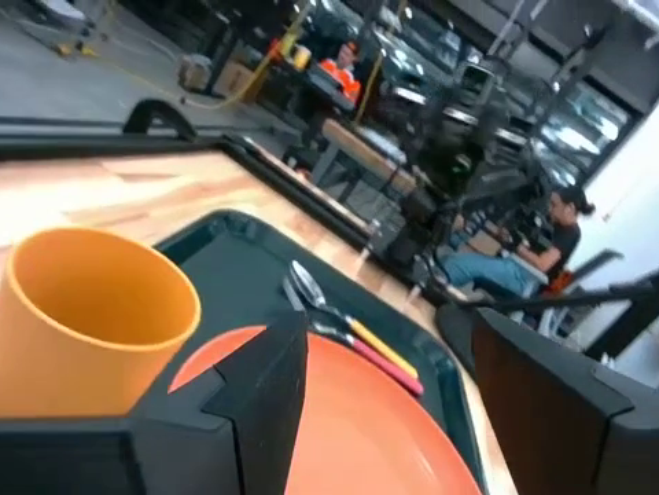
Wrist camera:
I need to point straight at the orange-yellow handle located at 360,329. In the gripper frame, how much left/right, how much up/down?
To center the orange-yellow handle located at 360,329 on the tool axis, the gripper moves 0.4 centimeters right and 20.8 centimeters down.
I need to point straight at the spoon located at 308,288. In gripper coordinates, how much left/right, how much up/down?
To line the gripper up with the spoon located at 308,288 in its own frame, it should move 5.8 centimeters left and 16.3 centimeters down.
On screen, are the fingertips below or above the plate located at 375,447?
In the picture, the fingertips are above the plate located at 375,447.
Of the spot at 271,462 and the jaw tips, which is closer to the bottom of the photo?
The spot at 271,462 is nearer the bottom of the photo than the jaw tips.
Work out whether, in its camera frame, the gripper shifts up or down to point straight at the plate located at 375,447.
Shift down.
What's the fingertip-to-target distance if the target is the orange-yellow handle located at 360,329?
Around 42.1 centimeters to the orange-yellow handle located at 360,329.
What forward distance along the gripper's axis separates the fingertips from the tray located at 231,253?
About 38.5 centimeters.
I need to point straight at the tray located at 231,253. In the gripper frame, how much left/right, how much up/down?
Aligning the claw with the tray located at 231,253 in the gripper's own frame takes 14.5 centimeters left and 12.0 centimeters down.
